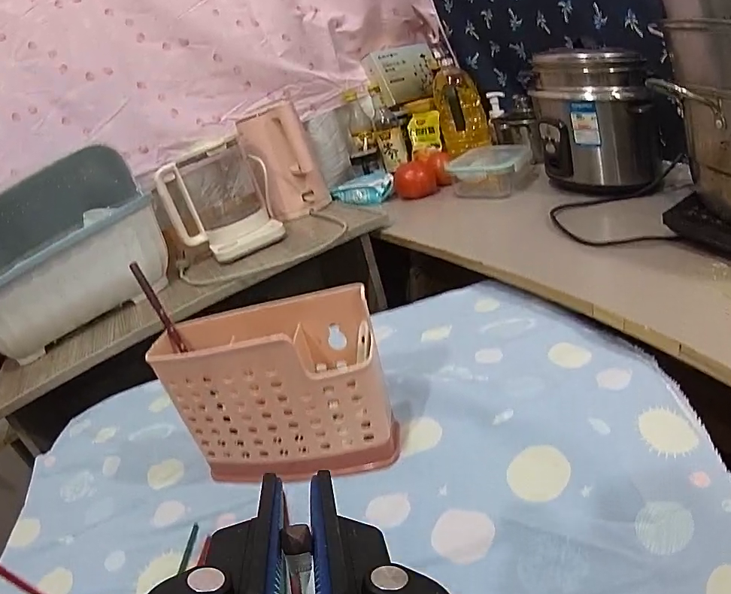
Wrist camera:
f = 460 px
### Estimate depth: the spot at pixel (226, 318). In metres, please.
Depth: 0.401 metres.

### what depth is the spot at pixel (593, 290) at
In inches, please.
The spot at pixel (593, 290) sits about 19.6 inches away.

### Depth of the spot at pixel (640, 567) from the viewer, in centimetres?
Approximately 23.4 centimetres.

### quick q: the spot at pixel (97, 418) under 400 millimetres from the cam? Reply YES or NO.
NO

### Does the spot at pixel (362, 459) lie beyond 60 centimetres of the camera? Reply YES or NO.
NO

